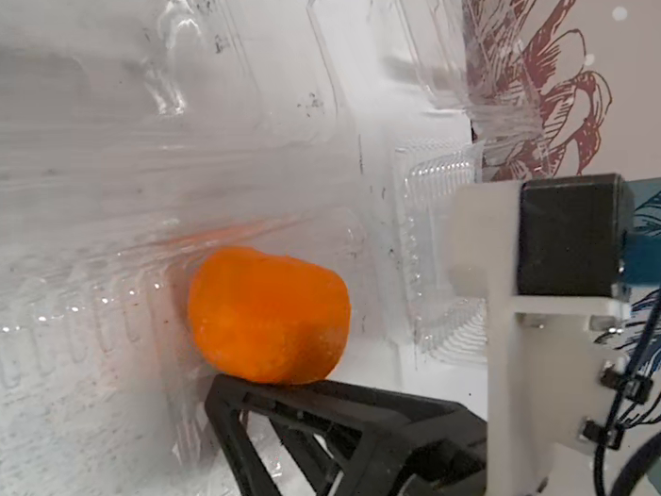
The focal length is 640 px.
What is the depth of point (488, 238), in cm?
18.0
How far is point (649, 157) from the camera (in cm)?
52.6
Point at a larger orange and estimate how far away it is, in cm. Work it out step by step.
Location: (266, 305)
Opposite edges: (188, 299), (347, 337)
Apparent span = √((347 − 188)² + (337 − 299)²) = 163 px
True span ≈ 5.9 cm
Depth = focal length × true span / apparent span = 640 × 5.9 / 163 = 23.2 cm
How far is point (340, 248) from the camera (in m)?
0.346
